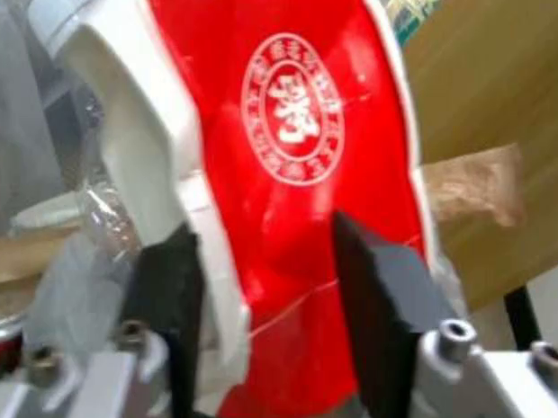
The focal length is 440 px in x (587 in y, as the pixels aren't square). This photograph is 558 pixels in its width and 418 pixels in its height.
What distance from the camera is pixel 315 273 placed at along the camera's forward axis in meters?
0.157

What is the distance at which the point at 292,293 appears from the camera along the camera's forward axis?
154 millimetres

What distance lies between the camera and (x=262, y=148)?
0.503ft

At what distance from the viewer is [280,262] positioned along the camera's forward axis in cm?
15.2

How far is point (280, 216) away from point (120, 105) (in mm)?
59

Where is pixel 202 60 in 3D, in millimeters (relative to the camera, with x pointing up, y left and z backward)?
(37, 26, -147)

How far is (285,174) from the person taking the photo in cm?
15.5

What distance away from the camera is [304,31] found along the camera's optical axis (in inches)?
6.42

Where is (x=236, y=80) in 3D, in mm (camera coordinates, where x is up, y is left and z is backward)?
(33, 15, -152)

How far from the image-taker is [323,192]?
160mm

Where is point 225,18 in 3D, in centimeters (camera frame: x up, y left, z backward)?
(4.8, 1.8, -15.0)

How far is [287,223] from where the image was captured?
0.153 m

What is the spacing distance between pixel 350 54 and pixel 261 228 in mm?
61

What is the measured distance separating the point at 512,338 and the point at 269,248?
973 millimetres

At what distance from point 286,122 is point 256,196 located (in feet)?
0.078

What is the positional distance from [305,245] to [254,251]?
0.019m

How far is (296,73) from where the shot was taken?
0.162 metres

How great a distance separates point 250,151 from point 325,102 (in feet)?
0.108
